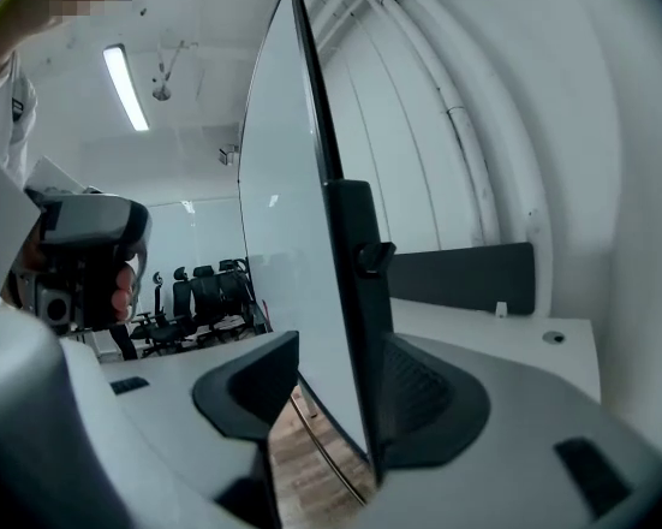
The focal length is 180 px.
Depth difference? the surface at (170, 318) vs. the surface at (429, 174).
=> Looks like 1.74 meters.
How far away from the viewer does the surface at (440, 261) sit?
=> Depth: 0.72 meters.
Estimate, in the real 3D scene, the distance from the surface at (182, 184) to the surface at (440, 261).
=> approx 3.82 meters
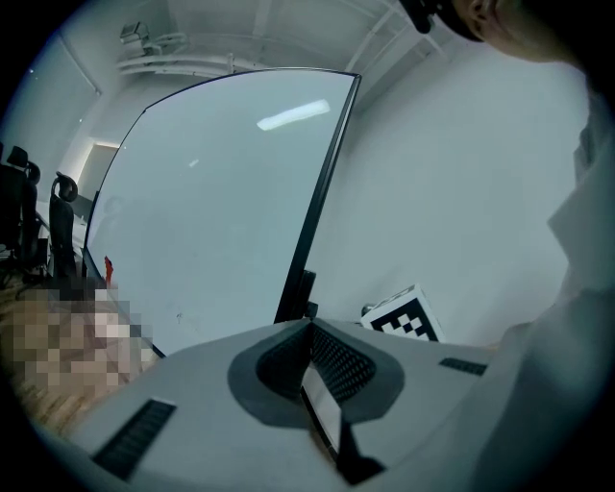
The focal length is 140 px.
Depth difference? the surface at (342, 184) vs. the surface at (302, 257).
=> Looks like 1.26 meters.
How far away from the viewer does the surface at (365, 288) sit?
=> Depth: 0.89 meters.
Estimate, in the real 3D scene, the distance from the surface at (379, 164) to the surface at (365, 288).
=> approx 1.00 meters
